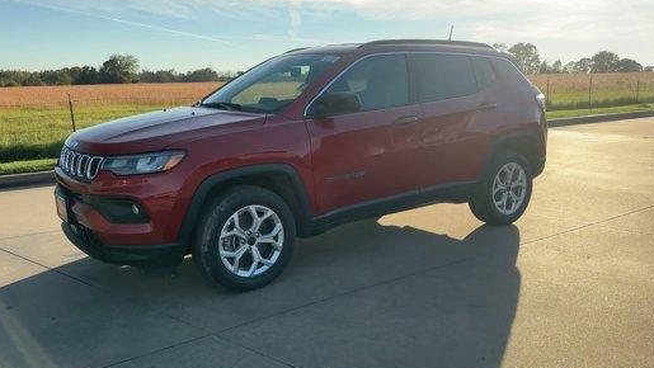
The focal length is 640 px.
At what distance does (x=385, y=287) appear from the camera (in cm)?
473

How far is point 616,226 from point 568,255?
129 cm

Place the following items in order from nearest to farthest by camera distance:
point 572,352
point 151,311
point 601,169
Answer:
point 572,352
point 151,311
point 601,169

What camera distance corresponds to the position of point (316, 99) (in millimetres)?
4891

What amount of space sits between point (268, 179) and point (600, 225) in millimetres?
3630

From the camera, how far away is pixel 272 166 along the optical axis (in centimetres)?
463

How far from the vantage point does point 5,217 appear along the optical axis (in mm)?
7258

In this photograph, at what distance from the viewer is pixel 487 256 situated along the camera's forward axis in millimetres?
5466

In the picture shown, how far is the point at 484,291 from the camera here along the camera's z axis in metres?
4.62

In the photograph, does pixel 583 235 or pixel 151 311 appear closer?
pixel 151 311

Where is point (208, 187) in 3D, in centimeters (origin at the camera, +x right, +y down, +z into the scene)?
(-81, 2, 436)

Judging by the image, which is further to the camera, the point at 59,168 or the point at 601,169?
the point at 601,169

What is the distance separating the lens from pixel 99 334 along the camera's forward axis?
3.96 m

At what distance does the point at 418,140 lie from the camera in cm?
550

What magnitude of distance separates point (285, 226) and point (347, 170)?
2.23ft

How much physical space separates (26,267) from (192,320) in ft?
6.73

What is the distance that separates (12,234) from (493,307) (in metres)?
4.84

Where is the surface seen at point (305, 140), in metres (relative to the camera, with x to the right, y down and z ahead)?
(-0.16, -0.33, 4.80)

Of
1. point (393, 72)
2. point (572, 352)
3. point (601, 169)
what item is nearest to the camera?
point (572, 352)

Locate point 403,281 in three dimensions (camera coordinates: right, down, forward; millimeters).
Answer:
(576, 735, 4863)

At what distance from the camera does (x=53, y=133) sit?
15.1m

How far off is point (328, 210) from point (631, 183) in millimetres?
5572

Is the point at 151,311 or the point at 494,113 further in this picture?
the point at 494,113
